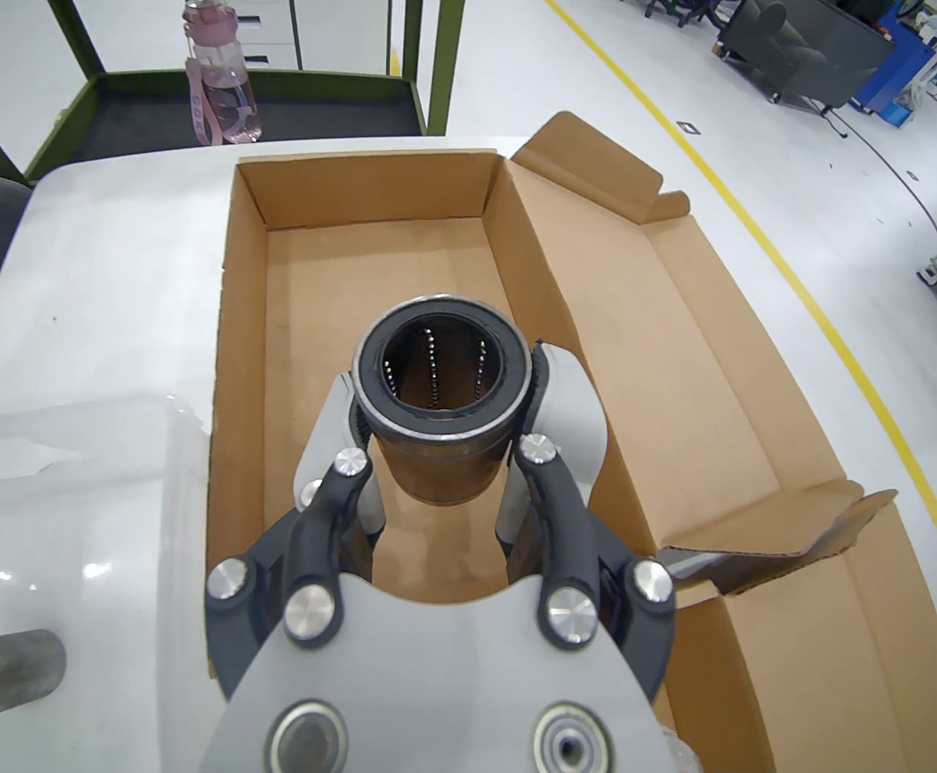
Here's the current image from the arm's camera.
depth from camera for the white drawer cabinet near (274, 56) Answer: 1.402 m
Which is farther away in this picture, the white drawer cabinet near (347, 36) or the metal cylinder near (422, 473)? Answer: the white drawer cabinet
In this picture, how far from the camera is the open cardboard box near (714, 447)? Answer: 0.249 m
